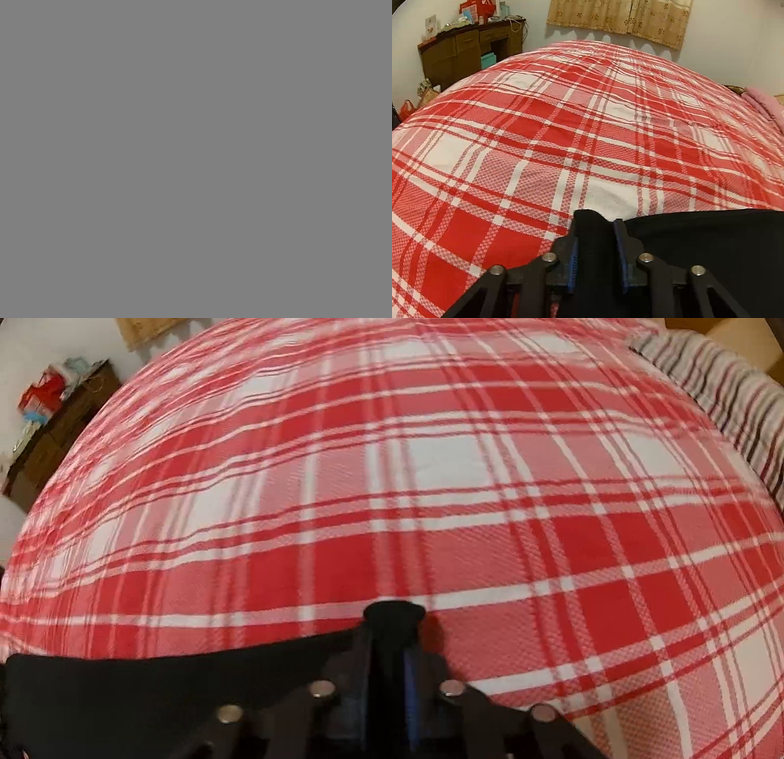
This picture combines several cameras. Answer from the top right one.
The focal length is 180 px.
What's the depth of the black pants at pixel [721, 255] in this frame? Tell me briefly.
Depth: 3.4 inches.
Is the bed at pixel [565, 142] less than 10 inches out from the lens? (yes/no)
Yes.
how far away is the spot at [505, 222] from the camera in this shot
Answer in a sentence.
It's about 3.6 inches away.
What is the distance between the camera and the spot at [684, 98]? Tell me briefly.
Looks like 13.6 inches.
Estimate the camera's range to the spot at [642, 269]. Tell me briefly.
Looks like 2.5 inches.
